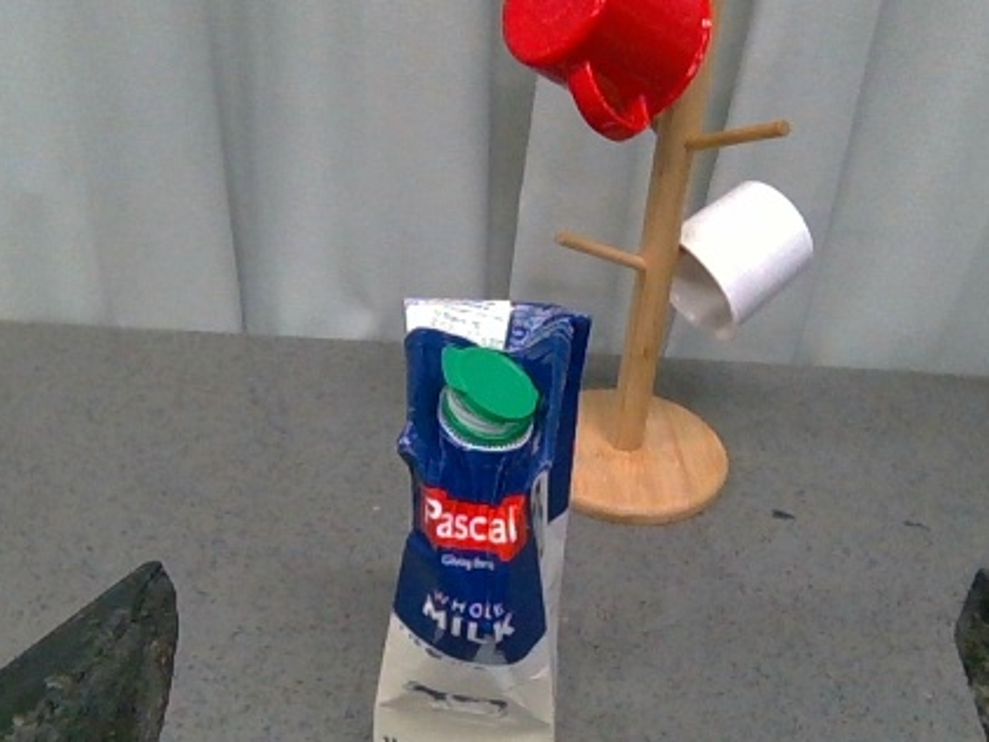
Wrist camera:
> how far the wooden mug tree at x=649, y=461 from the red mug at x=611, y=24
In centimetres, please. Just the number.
27.6
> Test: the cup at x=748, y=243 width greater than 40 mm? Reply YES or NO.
YES.
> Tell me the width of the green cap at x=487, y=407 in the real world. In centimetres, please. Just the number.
3.0
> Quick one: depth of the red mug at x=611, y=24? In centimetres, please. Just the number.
38.9
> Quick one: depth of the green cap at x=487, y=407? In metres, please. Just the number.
0.293
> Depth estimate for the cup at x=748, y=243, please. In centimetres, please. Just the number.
51.4
